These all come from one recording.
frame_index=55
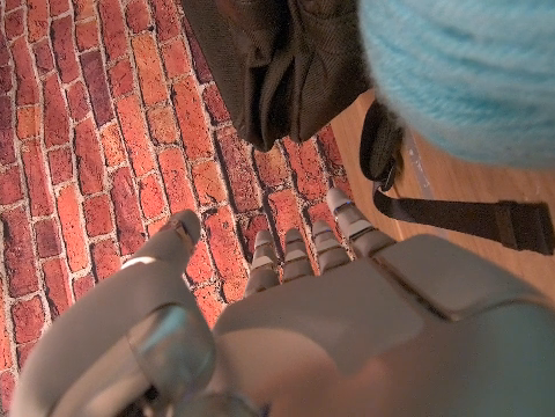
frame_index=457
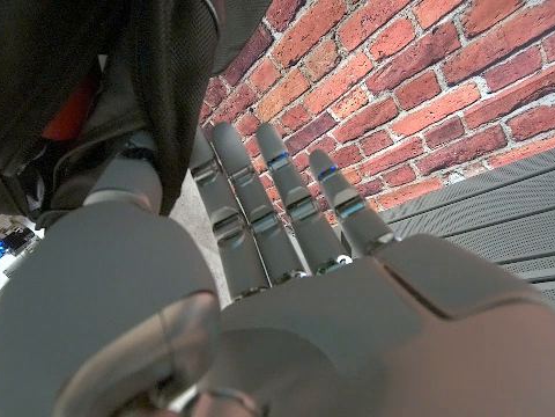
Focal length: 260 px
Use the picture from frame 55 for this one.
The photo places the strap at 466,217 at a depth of 22.5 cm.
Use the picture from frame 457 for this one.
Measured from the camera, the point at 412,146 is 75.0 cm away.
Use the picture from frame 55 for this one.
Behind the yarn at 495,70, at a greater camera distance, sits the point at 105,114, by 53.0 cm.
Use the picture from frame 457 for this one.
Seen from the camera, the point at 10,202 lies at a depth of 21.2 cm.
